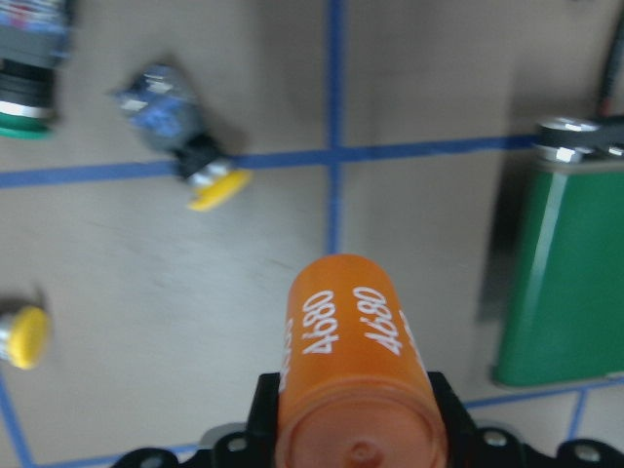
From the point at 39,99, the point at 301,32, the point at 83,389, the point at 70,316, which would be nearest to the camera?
the point at 39,99

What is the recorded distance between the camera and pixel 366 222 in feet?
1.04

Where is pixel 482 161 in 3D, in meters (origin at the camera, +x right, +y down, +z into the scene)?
(0.116, -0.052, 0.313)

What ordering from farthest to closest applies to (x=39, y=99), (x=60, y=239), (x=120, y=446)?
(x=120, y=446) > (x=60, y=239) > (x=39, y=99)

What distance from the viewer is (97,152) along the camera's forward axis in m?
0.27

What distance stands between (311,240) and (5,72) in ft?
0.65

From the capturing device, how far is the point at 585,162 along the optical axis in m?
0.25

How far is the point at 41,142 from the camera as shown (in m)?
0.26

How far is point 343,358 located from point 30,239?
25.0cm

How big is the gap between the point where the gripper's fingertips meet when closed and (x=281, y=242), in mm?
166

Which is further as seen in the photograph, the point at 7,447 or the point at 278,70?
the point at 7,447

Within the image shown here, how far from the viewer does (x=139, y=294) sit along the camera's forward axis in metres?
0.31

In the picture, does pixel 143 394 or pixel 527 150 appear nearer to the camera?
pixel 527 150

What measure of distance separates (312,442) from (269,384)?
3.2 cm

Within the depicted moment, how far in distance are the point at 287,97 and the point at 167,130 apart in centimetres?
7.7

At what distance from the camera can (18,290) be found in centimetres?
29.6

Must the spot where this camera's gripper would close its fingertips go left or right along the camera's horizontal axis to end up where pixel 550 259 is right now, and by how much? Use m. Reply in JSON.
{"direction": "right", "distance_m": 0.127}

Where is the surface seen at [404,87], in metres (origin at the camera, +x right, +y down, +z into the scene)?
(0.056, -0.094, 0.285)

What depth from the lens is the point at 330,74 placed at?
0.901 feet

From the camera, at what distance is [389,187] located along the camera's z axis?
310 millimetres

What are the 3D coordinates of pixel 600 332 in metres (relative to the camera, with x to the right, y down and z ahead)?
(0.187, 0.064, 0.295)

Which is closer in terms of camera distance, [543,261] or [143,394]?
[543,261]

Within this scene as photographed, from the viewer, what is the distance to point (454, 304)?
357mm

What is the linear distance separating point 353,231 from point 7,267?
228 millimetres

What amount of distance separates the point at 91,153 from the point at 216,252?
98 millimetres

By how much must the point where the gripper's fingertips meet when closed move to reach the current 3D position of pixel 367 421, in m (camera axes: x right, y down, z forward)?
(0.001, -0.010, -0.044)

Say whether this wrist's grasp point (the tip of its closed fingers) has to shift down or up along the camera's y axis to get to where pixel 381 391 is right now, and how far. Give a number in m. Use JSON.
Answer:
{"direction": "up", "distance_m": 0.018}
